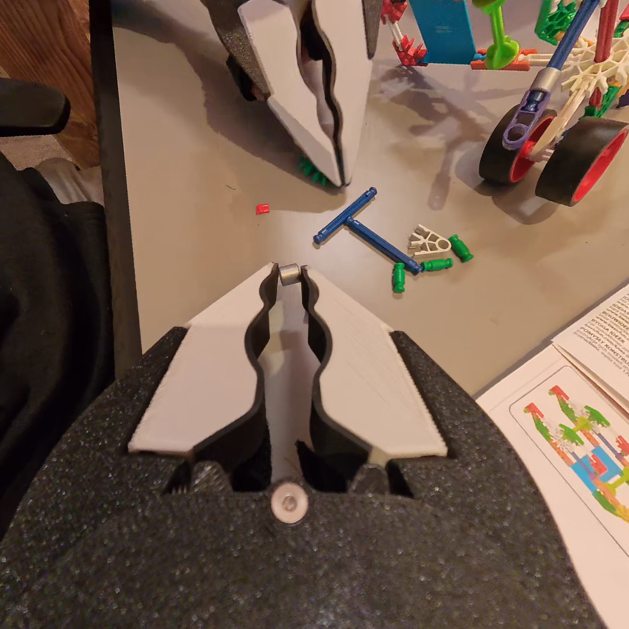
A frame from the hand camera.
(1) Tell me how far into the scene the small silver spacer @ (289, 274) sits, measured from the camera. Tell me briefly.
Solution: The small silver spacer @ (289, 274) sits about 14.5 cm away.
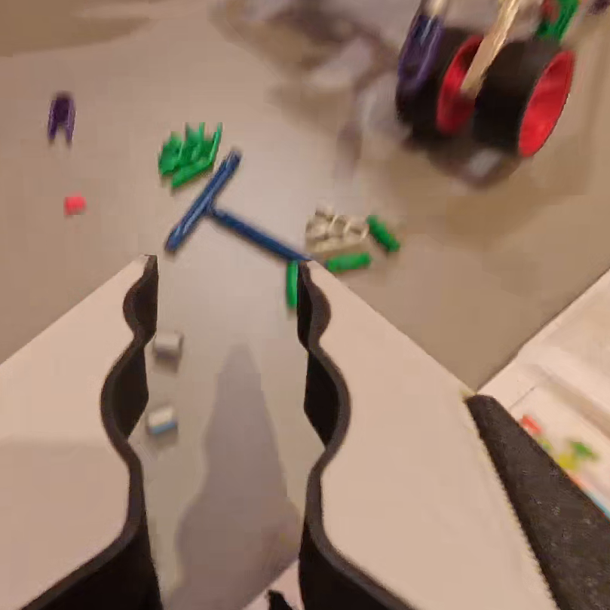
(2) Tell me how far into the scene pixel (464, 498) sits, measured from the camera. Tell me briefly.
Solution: Pixel (464, 498) sits about 7.9 cm away.
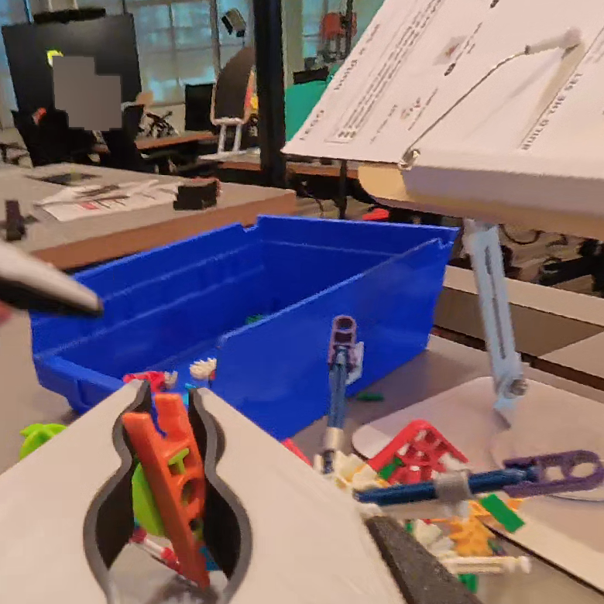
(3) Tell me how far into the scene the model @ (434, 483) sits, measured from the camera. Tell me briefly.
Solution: The model @ (434, 483) sits about 18.8 cm away.
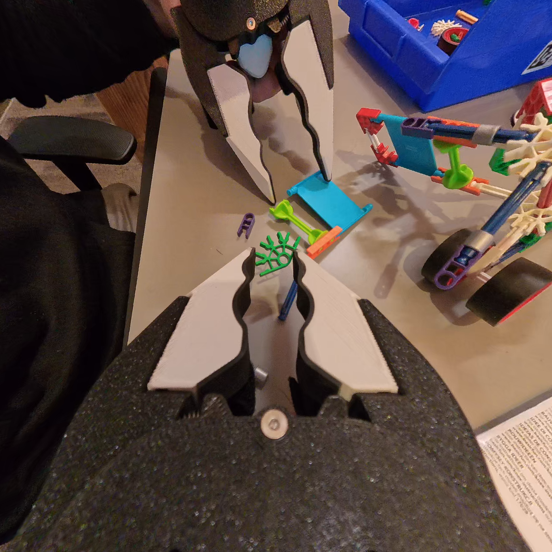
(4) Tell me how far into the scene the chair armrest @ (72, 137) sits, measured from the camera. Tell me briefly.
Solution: The chair armrest @ (72, 137) sits about 40.2 cm away.
